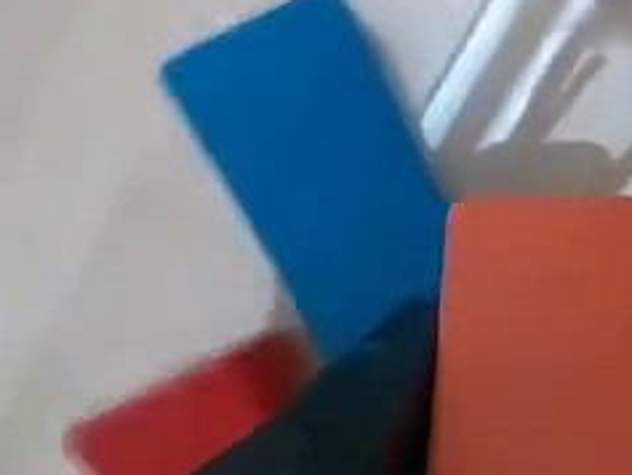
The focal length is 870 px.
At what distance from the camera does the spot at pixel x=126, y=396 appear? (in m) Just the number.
0.173
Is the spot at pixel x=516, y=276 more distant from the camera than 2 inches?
Yep.
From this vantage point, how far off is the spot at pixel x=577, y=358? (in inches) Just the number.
3.4
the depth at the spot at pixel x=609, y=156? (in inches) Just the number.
5.9
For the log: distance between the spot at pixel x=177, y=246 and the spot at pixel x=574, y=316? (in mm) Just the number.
96
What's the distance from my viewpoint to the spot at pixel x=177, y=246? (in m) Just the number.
0.170
